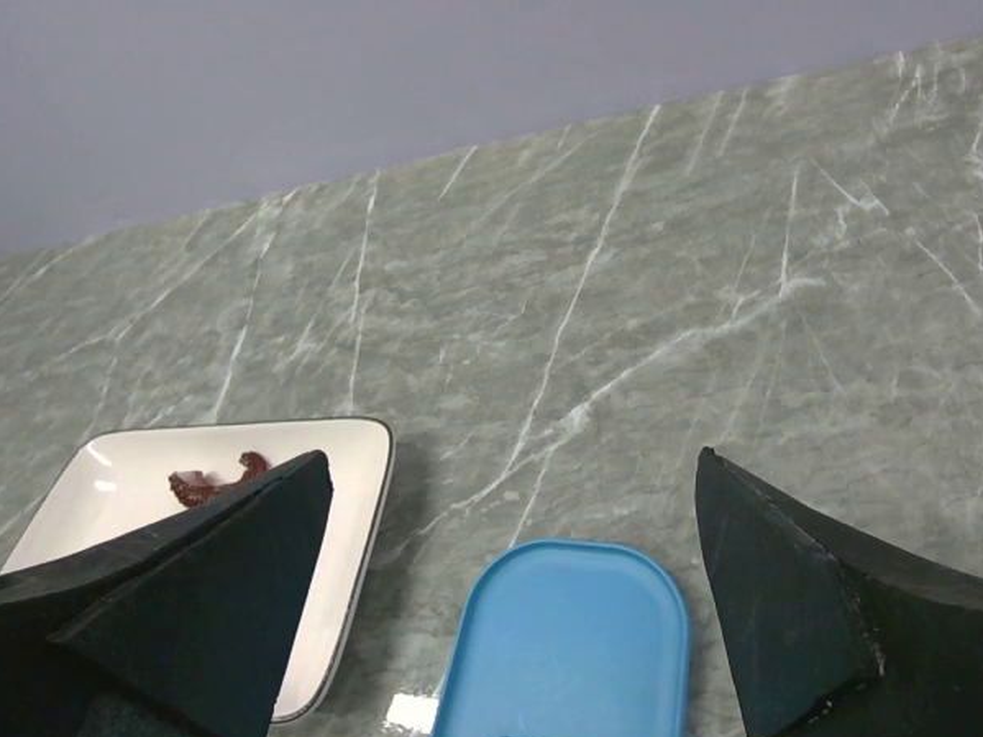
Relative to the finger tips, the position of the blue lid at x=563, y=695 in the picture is lower.
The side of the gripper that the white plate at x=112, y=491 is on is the left.
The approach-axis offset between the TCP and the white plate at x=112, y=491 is 13.2 centimeters.
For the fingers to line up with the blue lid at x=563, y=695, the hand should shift 1.8 centimeters right.
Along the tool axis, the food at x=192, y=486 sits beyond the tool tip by 11.3 centimeters.
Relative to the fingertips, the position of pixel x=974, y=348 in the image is higher.
